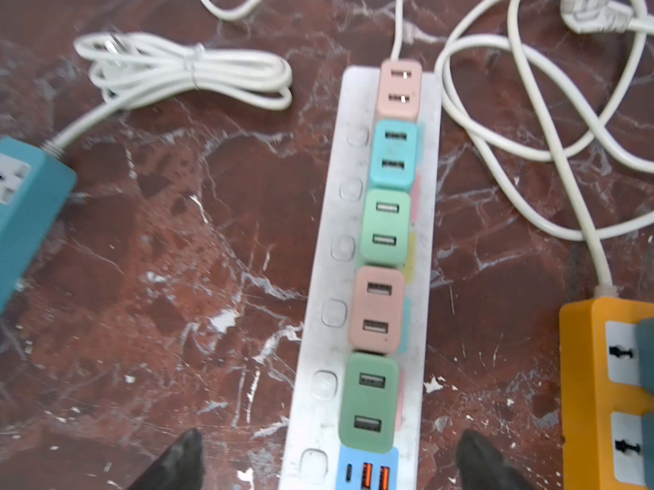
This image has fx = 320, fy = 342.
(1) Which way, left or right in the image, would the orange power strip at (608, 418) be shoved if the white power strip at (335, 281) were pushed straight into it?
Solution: right
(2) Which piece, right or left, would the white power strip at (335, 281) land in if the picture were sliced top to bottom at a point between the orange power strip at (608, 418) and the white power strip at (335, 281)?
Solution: left
